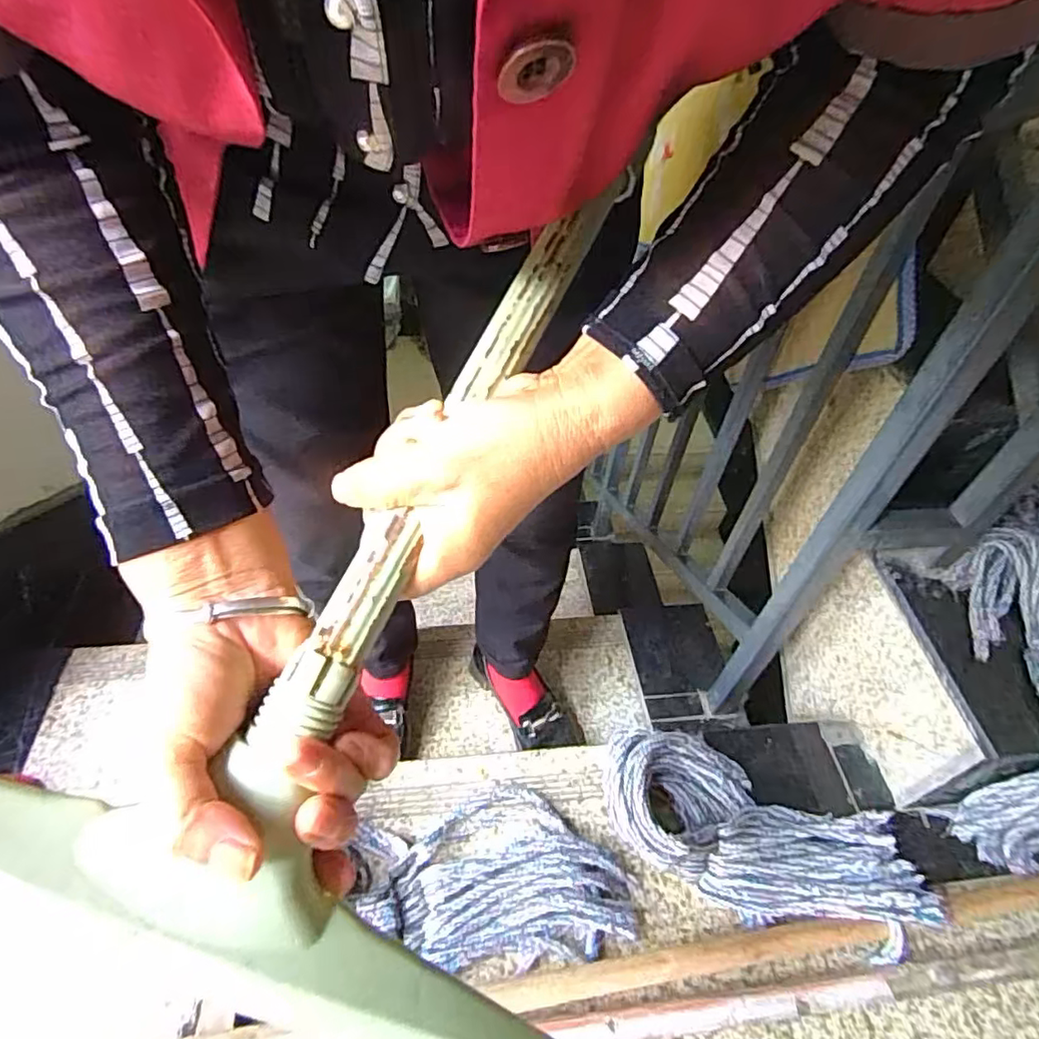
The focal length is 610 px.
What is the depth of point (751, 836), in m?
0.598
